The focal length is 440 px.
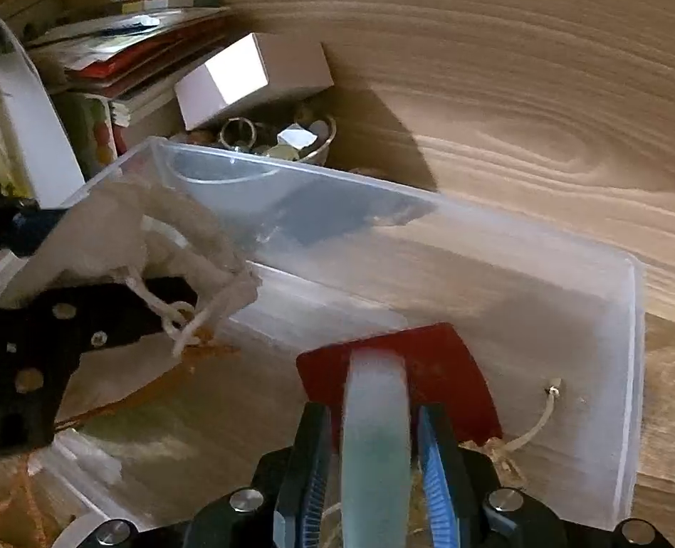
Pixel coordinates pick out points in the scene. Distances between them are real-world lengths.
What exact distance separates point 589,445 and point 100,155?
1.085 ft

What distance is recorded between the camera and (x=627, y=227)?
23.9 centimetres

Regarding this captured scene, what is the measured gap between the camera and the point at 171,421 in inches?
7.44

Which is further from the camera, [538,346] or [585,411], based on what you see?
[538,346]

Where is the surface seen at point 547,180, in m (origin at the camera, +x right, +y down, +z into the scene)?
(0.132, -0.062, 0.252)

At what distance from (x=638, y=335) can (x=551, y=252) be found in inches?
2.03

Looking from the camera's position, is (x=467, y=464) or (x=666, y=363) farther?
(x=666, y=363)

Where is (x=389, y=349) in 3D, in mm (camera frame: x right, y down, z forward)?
(24, 35, 200)

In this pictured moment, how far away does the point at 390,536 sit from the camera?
9.6 cm

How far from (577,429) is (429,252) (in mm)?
106

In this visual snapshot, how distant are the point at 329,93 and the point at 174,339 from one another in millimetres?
215

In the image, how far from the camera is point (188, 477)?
0.169m

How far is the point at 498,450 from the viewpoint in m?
0.153

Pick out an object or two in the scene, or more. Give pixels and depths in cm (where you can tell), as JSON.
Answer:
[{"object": "clear plastic bin", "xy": [627, 378]}, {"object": "pale green translucent bottle", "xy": [374, 463]}, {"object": "wooden counter", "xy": [520, 122], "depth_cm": 23.8}]

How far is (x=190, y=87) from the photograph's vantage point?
0.243 metres

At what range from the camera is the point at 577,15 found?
180 mm

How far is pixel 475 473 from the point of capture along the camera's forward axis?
80mm
